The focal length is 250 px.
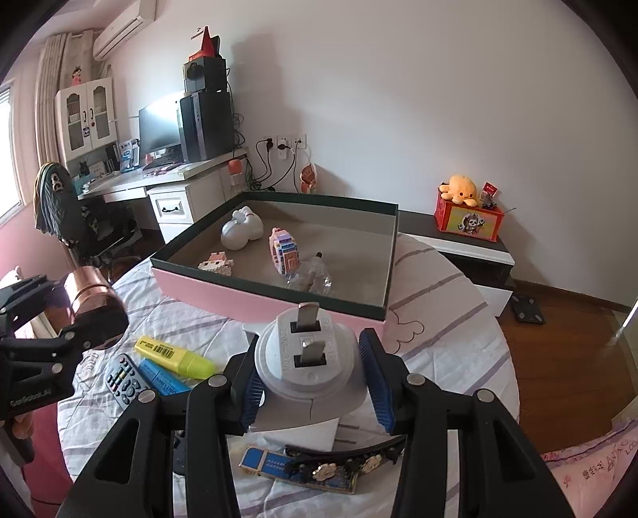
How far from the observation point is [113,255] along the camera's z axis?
1.458 meters

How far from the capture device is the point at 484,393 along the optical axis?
6.2cm

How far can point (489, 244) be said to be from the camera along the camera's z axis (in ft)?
3.186

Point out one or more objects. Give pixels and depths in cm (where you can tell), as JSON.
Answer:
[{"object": "yellow highlighter", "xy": [174, 357], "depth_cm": 19.6}, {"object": "white plug adapter", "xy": [307, 361], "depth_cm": 7.8}, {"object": "remote control", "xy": [126, 381], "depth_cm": 16.6}, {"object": "decorated hair clip", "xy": [343, 462], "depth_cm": 12.1}, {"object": "blue marker", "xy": [164, 379], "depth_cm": 17.8}, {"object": "copper canister", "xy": [94, 299]}]

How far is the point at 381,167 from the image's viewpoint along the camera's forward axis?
1171 millimetres

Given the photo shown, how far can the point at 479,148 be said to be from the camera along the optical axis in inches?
36.56

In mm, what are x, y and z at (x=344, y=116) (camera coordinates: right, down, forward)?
(154, -798, 1063)

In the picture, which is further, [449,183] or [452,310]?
[449,183]

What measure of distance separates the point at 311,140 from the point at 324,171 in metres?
0.188

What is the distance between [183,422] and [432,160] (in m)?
1.344

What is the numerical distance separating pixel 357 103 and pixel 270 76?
50.4 centimetres

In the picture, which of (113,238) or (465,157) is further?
(113,238)

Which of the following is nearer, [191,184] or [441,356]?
[441,356]

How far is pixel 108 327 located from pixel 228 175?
121.7 centimetres

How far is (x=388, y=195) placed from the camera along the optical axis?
4.099ft

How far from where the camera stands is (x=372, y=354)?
3.62 inches

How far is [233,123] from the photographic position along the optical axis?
115.6cm

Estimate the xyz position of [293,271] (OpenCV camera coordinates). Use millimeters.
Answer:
(-24, -2, 289)
